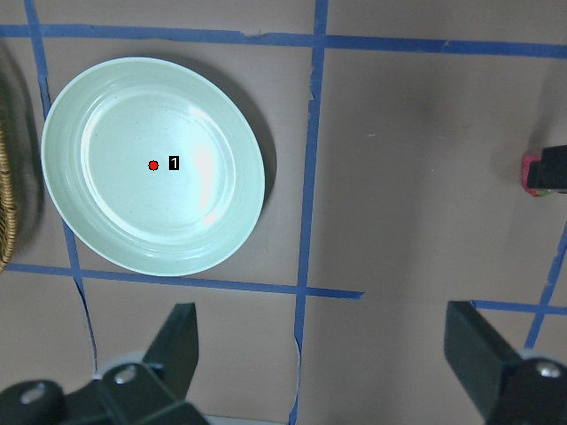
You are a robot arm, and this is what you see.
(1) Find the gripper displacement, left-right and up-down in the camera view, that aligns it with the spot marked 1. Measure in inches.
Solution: 5.6 left, 1.4 up
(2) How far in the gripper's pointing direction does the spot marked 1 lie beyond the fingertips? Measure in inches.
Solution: 9.0
